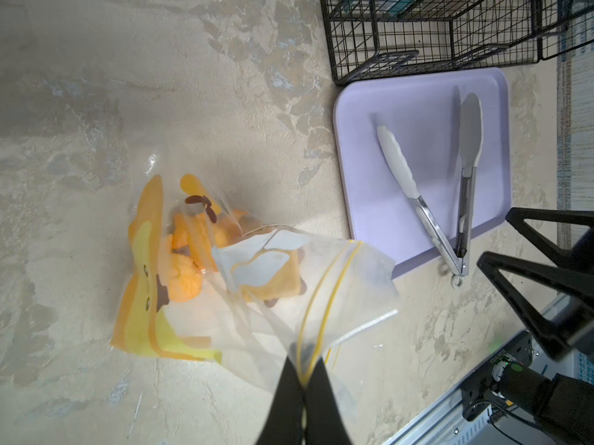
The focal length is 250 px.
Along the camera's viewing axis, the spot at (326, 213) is 27.1 centimeters out.
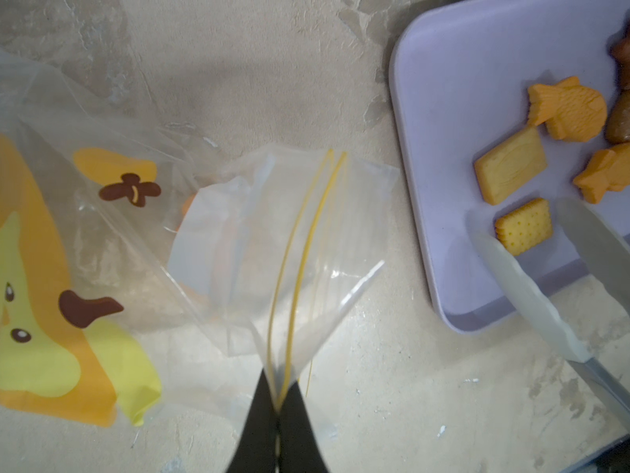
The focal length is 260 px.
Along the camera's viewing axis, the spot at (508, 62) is 21.6 centimeters out.
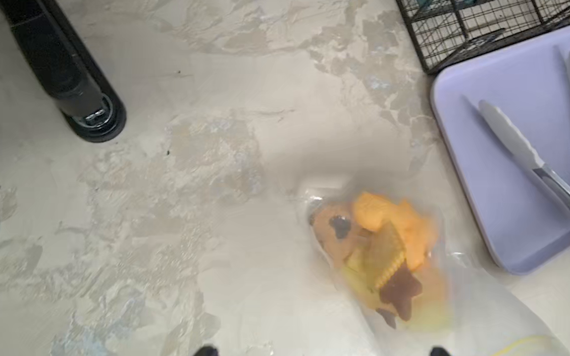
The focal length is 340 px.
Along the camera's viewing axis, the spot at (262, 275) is 29.5 centimeters out.
